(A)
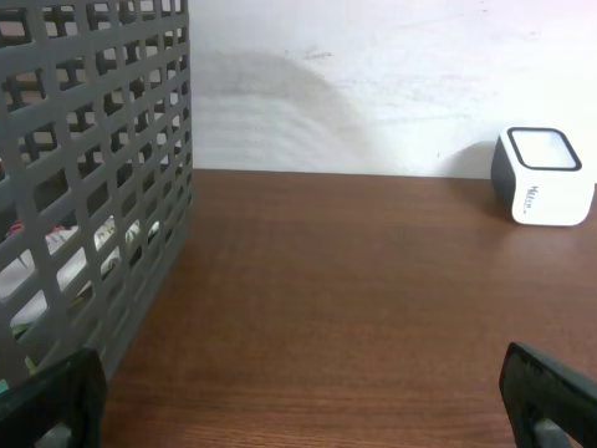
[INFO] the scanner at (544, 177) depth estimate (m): 0.469
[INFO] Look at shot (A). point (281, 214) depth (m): 0.528
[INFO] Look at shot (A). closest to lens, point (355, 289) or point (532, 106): point (355, 289)
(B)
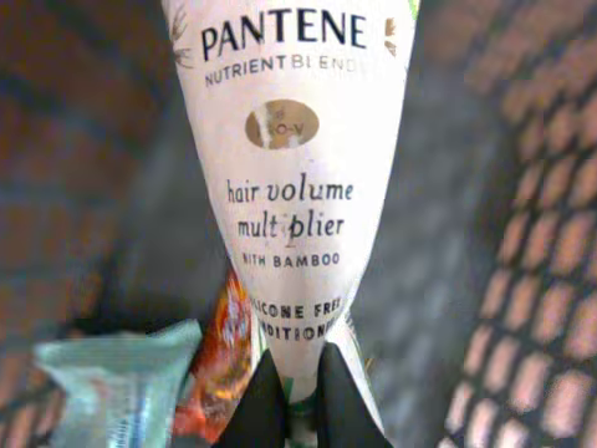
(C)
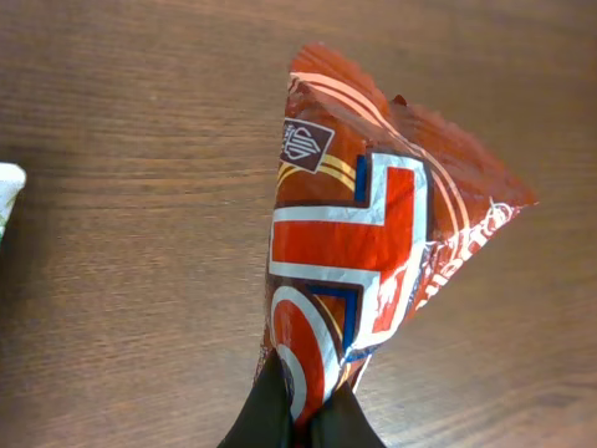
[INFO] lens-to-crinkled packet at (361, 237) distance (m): 0.072
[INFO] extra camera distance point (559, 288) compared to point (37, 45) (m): 0.149
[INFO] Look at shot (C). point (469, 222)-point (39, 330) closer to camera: point (469, 222)
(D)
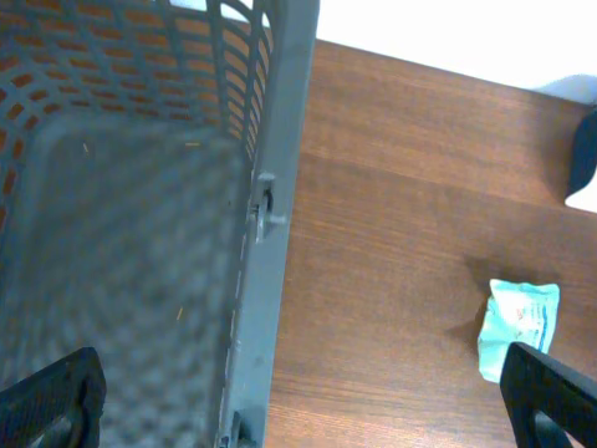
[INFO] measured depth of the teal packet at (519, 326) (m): 0.432
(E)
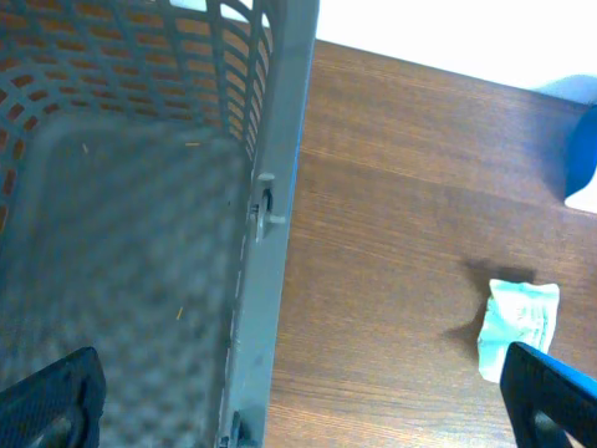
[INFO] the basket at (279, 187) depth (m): 0.178
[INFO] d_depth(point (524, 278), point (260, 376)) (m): 0.301
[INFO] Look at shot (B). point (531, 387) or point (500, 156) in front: point (531, 387)
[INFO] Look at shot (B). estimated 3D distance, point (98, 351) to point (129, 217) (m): 0.086
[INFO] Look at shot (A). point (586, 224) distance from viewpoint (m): 0.500
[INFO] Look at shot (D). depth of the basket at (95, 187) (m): 0.439
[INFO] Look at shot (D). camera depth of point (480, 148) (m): 0.496
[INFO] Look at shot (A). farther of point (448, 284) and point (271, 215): point (271, 215)
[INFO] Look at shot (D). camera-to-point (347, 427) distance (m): 0.431
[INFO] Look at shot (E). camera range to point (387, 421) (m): 0.434
